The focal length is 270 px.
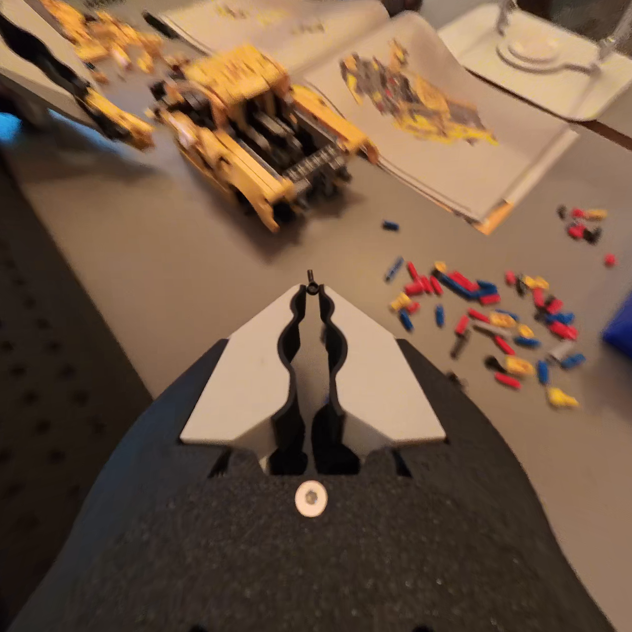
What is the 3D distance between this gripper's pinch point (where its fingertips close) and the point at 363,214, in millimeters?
131

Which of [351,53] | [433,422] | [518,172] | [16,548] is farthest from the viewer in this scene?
[351,53]

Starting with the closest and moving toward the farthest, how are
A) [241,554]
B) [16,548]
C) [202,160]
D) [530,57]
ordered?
[241,554], [16,548], [202,160], [530,57]

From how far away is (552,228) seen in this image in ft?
0.788

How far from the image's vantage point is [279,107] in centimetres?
24.3

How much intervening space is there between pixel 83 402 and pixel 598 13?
3.146 m

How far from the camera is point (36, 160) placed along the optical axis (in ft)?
0.886

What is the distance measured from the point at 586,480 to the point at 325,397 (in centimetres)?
16.9

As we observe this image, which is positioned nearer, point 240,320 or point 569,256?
point 240,320

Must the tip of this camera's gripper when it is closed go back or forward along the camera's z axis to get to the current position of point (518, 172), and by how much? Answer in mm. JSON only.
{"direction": "forward", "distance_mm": 114}

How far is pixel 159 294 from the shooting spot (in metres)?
0.214

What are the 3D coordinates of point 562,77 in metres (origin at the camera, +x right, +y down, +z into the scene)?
(0.300, -0.290, 0.322)

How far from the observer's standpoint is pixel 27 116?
249mm

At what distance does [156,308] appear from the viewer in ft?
0.687

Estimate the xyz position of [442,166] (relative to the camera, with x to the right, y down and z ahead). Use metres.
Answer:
(0.128, -0.152, 0.269)

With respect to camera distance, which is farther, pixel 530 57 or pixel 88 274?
pixel 530 57

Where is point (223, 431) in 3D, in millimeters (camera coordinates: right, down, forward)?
(-23, 28, 65)

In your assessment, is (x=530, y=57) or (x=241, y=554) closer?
(x=241, y=554)

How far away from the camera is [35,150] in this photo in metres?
0.276

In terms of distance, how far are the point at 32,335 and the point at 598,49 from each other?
2.070 ft

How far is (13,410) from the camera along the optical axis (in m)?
0.161

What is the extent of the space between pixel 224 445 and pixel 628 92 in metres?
0.556

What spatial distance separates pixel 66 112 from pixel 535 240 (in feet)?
1.392

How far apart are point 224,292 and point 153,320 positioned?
0.058 meters

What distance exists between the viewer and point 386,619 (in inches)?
1.46

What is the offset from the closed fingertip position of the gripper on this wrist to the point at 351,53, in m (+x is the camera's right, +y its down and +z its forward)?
(0.039, -0.272, 0.138)

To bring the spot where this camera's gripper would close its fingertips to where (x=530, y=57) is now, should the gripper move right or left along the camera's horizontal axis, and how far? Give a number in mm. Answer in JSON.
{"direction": "right", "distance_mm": 263}
